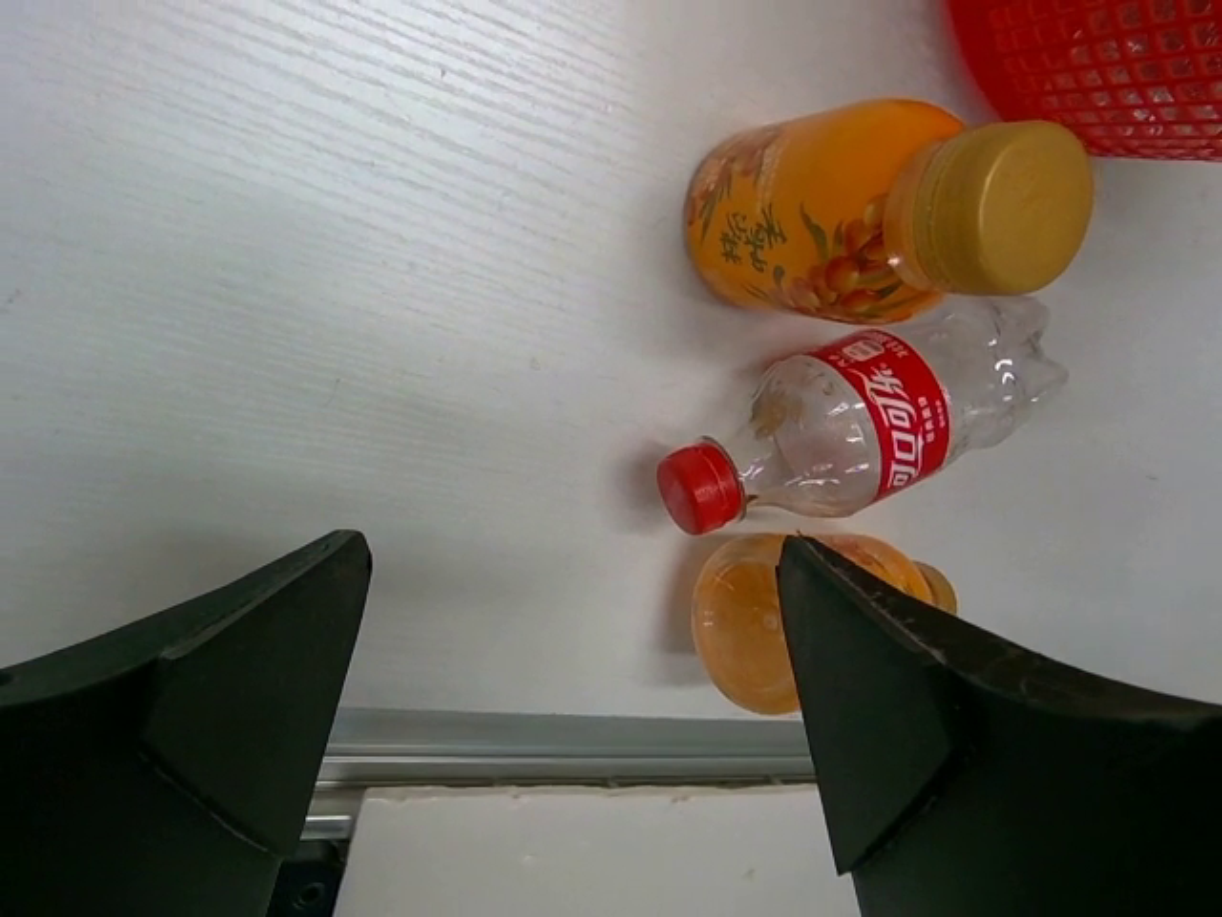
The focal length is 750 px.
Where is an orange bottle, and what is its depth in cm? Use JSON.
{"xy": [863, 211], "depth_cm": 19.3}
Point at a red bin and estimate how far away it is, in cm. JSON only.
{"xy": [1127, 71], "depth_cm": 24.4}
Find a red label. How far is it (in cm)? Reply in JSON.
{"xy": [902, 392], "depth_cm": 25.0}
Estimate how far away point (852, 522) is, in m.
0.333
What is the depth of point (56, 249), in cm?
19.5
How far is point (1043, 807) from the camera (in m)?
0.061
